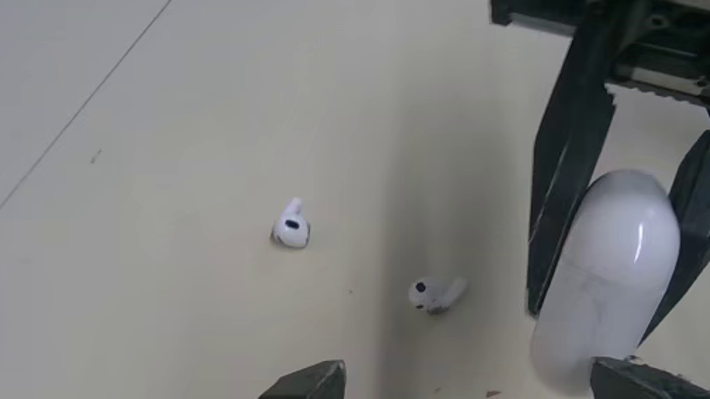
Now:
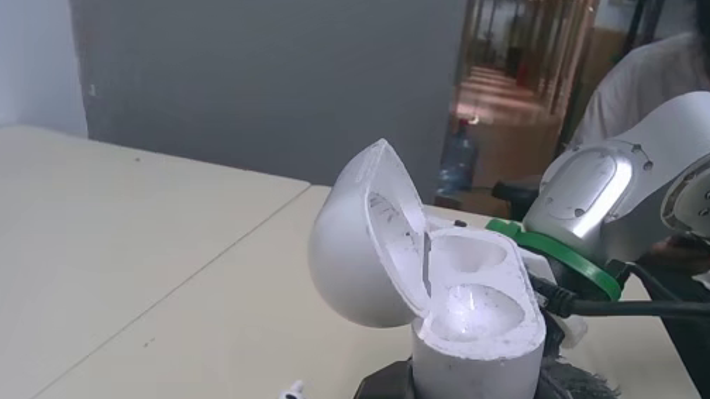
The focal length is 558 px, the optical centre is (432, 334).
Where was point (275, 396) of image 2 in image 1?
[272, 222]
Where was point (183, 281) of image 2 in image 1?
[124, 79]
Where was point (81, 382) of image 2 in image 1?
[36, 225]
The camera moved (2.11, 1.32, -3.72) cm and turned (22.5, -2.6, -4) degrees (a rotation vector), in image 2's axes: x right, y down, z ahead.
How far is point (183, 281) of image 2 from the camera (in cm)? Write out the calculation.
Same point in image 1: (124, 79)
Lens distortion: too large to triangulate
Estimated depth ≈ 40.4 cm
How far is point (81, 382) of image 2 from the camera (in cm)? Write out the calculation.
Same point in image 1: (36, 225)
Lens distortion: too large to triangulate
Estimated depth ≈ 29.7 cm
